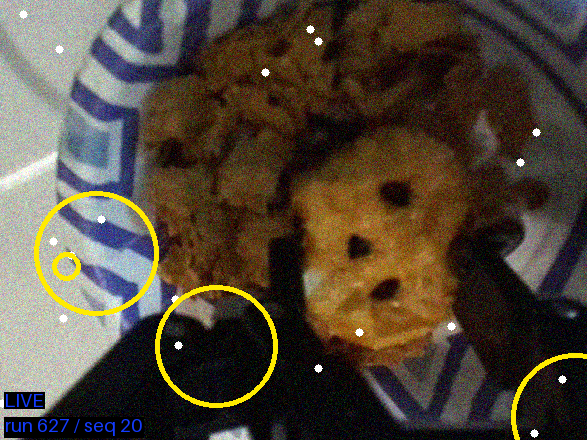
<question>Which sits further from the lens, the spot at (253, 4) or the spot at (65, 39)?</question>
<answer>the spot at (65, 39)</answer>
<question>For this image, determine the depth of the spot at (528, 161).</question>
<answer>0.167 m</answer>
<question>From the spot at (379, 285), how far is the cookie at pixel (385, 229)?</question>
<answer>0.018 m</answer>
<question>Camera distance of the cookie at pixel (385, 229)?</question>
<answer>0.157 m</answer>
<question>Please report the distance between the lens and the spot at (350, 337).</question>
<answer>0.172 m</answer>
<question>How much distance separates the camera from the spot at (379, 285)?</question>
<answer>0.167 m</answer>
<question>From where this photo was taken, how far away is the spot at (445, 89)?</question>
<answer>0.156 m</answer>
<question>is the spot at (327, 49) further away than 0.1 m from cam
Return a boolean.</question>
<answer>true</answer>
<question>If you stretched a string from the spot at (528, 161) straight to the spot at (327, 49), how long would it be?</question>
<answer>0.059 m</answer>
